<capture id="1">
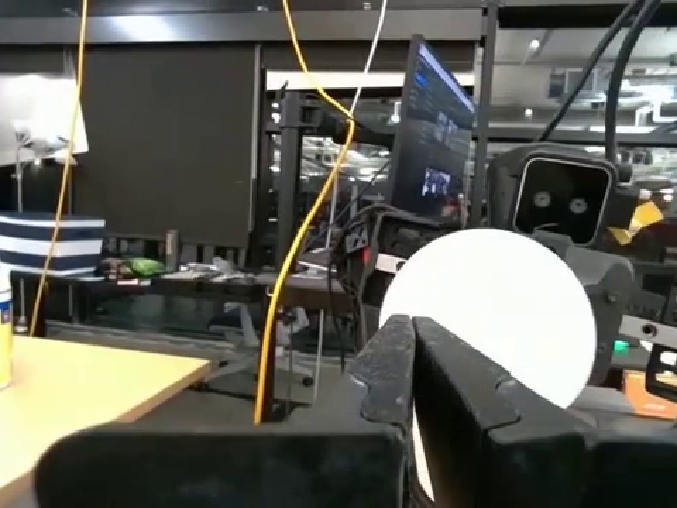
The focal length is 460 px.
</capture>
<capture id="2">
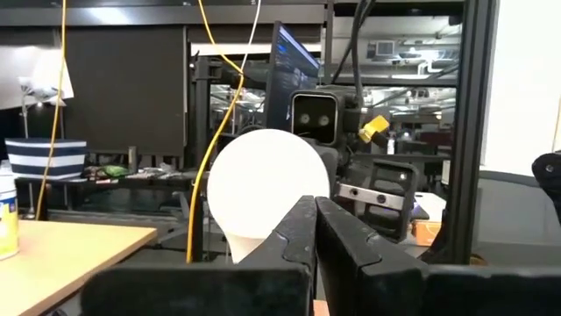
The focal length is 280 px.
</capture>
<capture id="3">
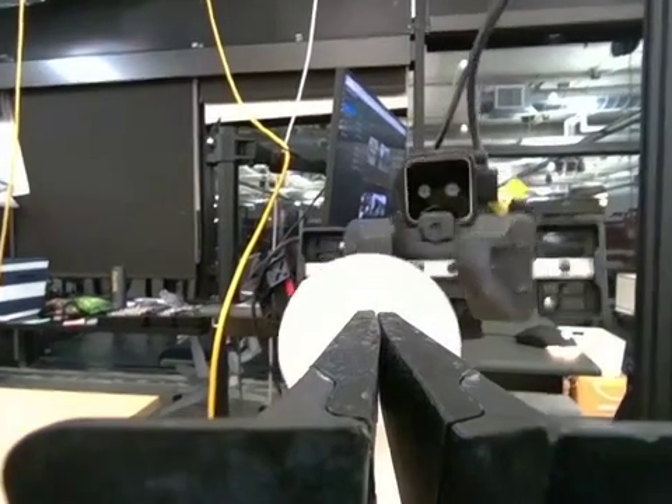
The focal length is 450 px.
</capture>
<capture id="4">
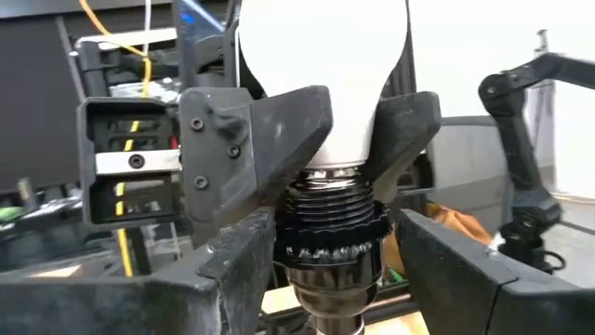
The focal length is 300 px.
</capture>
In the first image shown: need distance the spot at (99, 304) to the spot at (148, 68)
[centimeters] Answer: Close to 168 cm.
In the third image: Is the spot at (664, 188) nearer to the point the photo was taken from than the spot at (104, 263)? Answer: yes
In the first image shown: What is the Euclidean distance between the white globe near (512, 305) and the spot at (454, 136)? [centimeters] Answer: approx 108 cm
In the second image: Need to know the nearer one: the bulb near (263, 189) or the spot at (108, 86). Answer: Looks like the bulb near (263, 189).
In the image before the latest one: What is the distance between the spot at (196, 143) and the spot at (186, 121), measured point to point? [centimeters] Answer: I get 16 cm.
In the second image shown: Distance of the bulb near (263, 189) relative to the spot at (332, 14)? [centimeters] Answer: Roughly 295 cm.
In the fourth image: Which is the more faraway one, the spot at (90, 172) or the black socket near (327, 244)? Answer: The spot at (90, 172), I'd say.
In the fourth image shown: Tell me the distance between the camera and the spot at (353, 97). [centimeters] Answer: It's roughly 11 cm from the lens.
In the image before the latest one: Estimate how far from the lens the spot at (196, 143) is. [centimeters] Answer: About 284 cm from the camera.
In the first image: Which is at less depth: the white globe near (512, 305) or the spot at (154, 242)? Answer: The white globe near (512, 305) is the nearer one.
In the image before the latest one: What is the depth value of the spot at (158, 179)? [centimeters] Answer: Roughly 285 cm from the viewpoint.
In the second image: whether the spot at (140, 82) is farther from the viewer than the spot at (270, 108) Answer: yes
